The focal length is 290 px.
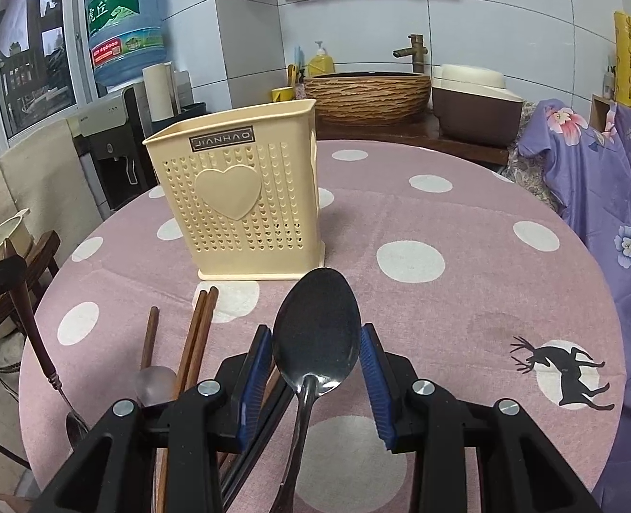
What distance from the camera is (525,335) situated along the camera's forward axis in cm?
19.2

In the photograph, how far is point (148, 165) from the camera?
2.425ft

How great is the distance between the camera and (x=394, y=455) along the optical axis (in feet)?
0.467

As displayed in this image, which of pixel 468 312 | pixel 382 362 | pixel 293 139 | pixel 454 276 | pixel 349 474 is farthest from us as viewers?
pixel 454 276

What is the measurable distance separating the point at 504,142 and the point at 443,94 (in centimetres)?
18.1

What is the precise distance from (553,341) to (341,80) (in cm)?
69.6

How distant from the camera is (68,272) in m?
0.335

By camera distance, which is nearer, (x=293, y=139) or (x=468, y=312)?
(x=293, y=139)

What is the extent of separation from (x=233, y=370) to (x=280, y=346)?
28mm

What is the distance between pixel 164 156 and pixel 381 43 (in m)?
1.025

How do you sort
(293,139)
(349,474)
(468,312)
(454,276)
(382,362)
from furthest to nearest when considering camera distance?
1. (454,276)
2. (468,312)
3. (293,139)
4. (349,474)
5. (382,362)

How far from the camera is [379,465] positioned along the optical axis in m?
0.139

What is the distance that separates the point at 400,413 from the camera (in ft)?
0.230

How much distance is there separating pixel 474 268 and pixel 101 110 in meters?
0.976

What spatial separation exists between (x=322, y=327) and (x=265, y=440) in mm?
101

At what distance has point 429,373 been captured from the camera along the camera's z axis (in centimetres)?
18.4

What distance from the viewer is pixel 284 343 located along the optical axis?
0.115 meters

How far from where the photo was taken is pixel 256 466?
144 mm

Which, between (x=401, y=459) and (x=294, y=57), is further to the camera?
(x=294, y=57)

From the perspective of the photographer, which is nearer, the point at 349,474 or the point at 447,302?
the point at 349,474

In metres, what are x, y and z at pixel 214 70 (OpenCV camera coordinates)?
(-0.317, -0.584, 0.747)

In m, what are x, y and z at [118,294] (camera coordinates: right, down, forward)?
(-0.228, 0.044, 0.284)

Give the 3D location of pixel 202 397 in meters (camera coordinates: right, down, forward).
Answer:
(-0.032, 0.039, 0.071)
